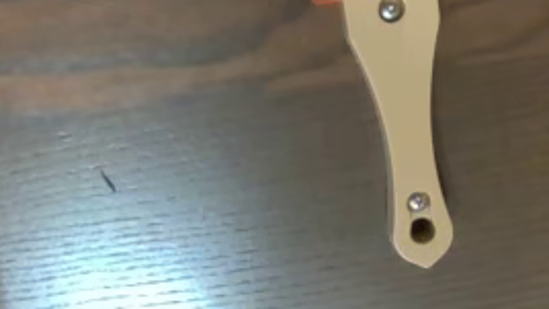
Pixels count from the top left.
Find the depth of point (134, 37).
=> About 26.2 cm.
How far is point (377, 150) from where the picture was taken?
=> Somewhere near 27.6 cm.
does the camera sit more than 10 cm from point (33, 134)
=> Yes
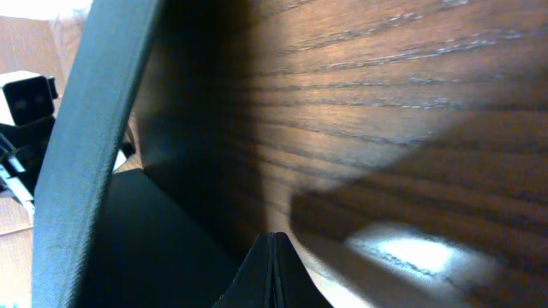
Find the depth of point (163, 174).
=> About 21.7 cm.
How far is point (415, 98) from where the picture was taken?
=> Somewhere near 5.6 cm.
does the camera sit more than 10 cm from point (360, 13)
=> No
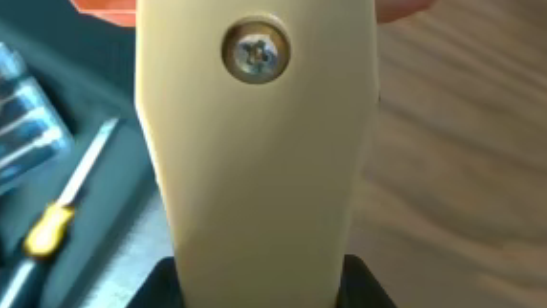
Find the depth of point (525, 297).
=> About 28.7 cm.
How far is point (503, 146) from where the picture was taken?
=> Somewhere near 25.9 cm.
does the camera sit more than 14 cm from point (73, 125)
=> Yes
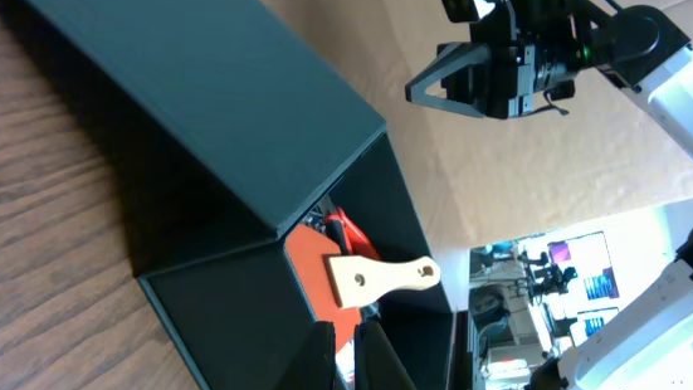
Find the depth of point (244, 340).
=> About 18.3 cm.
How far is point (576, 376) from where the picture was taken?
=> Somewhere near 48.6 cm.
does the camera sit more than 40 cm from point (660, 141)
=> Yes
